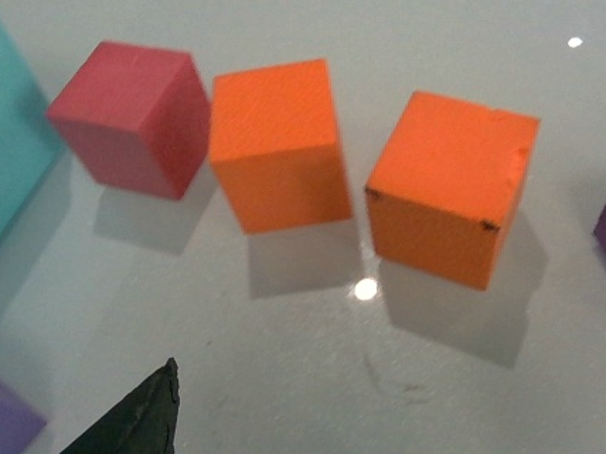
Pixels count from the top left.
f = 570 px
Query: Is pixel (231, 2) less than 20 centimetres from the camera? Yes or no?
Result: no
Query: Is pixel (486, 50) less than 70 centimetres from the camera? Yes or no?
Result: yes
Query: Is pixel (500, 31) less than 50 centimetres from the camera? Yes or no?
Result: yes
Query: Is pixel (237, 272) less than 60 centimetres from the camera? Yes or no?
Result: yes
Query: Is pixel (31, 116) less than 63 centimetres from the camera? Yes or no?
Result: yes
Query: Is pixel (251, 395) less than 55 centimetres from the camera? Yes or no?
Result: yes
